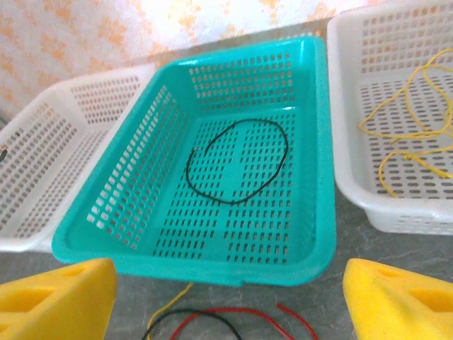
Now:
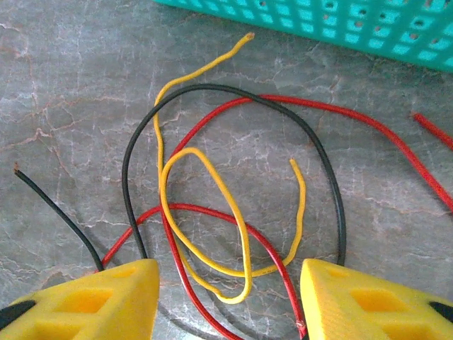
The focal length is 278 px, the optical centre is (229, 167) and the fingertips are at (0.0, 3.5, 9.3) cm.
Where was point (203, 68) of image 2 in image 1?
[173, 300]
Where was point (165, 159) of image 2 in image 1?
out of view
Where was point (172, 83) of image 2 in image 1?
[156, 313]
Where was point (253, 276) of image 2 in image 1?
out of view
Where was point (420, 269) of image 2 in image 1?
out of view
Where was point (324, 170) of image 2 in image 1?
out of view
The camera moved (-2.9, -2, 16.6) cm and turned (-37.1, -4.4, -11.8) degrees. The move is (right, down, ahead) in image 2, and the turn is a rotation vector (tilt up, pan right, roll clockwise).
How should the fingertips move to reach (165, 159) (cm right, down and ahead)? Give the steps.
Match in image 1: out of view, so can't triangulate
Estimated depth: about 16.3 cm
Right of the camera = (x - centre x) * depth / focal length = (165 - 229) * 16.3 / 278 = -3.8 cm
Down from the camera = (y - centre y) * depth / focal length = (159 - 167) * 16.3 / 278 = -0.5 cm
From the fingertips = (right, down, depth) - fingertips = (-3.8, -0.5, 16.3) - (0.0, 3.5, 9.3) = (-3.8, -4.0, 7.0) cm
Between the fingers? no
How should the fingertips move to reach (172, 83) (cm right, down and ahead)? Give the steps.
Match in image 1: (156, 313)
Lens distortion: small
Without the rotation = (156, 313) rotated by (37.1, 4.4, 11.8) degrees = (177, 108)
Shift in y = 108 - 83 = 25 px
Pixels from centre = 108 - 167 = -59 px
Depth = (focal length * move down - pixels from centre * move ahead) / shift = (278 * (-2) - (-59) * 16.6) / 25 = (-556 - (-979.4)) / 25 = 423.4 / 25 = 16.9 cm
Right of the camera = (x - centre x) * depth / focal length = (172 - 229) * 16.9 / 278 = -3.5 cm
Down from the camera = (y - centre y) * depth / focal length = (83 - 167) * 16.9 / 278 = -5.1 cm
From the fingertips = (right, down, depth) - fingertips = (-3.5, -5.1, 16.9) - (0.0, 3.5, 9.3) = (-3.5, -8.6, 7.6) cm
Between the fingers? no
